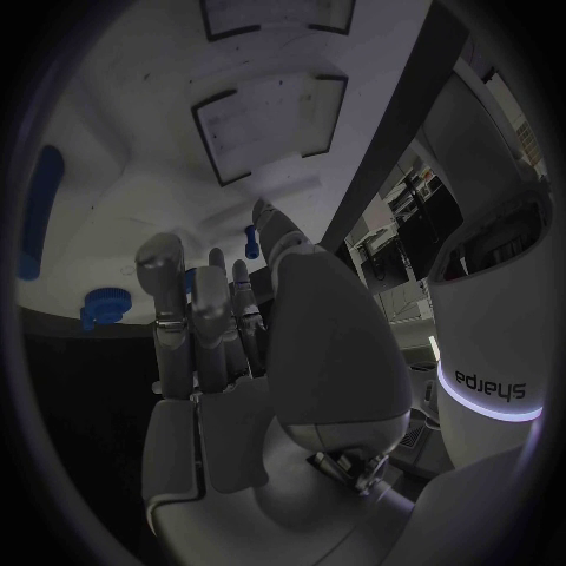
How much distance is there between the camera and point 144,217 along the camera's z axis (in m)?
0.081

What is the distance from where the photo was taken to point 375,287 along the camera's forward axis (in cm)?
142.4

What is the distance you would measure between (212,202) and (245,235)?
5.4 cm

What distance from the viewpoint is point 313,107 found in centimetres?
5.6

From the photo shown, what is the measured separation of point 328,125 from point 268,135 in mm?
33

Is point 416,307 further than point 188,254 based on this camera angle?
Yes

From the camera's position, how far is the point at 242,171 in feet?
0.242

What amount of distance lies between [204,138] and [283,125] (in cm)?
3.6

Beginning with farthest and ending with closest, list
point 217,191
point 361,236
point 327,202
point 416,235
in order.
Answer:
point 361,236
point 416,235
point 327,202
point 217,191

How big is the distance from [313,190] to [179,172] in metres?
0.108

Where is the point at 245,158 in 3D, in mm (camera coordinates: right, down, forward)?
(-16, -49, 68)

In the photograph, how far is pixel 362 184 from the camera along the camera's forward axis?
0.169m

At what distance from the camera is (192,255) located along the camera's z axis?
5.64 inches

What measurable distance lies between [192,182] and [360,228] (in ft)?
4.691

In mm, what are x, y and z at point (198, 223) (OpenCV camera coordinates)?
(-65, -38, 115)

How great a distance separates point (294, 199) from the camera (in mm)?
134

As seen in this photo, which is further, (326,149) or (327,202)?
(327,202)

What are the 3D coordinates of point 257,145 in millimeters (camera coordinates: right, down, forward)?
(-10, -52, 65)

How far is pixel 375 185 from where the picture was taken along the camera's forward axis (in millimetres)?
185

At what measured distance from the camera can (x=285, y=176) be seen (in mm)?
115

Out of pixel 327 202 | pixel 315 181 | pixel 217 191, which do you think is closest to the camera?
pixel 217 191

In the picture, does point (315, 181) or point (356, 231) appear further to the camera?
point (356, 231)

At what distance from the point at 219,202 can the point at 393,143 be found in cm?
17.7
